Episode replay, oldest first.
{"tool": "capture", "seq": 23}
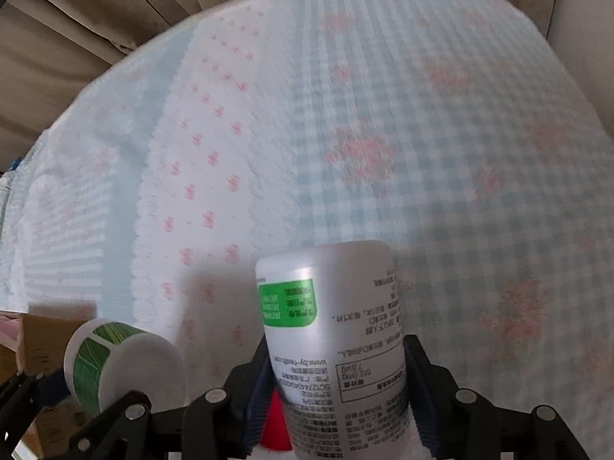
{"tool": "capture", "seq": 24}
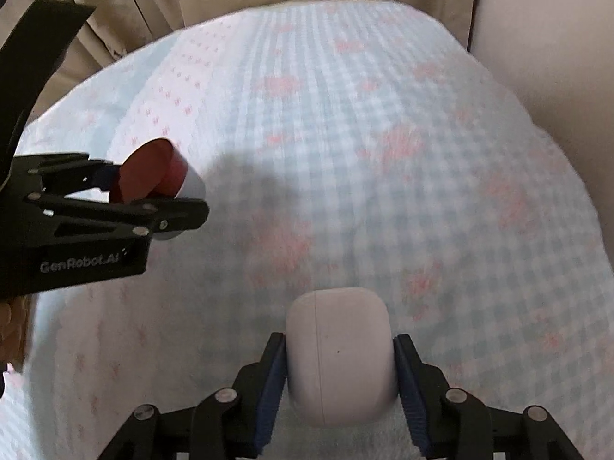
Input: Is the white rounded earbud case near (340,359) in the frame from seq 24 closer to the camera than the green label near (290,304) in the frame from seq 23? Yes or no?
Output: No.
